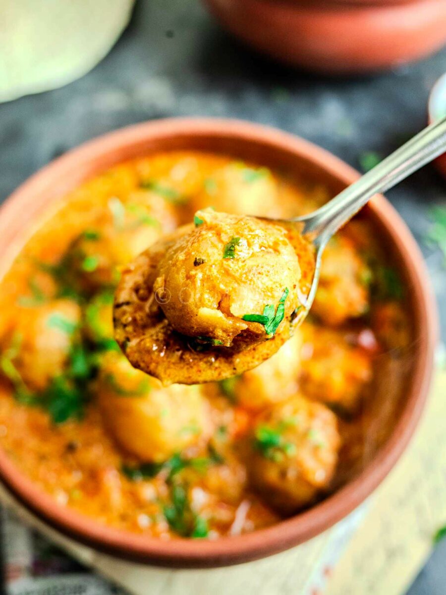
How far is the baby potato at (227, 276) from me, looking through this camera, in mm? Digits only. 222
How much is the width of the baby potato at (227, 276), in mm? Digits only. 35
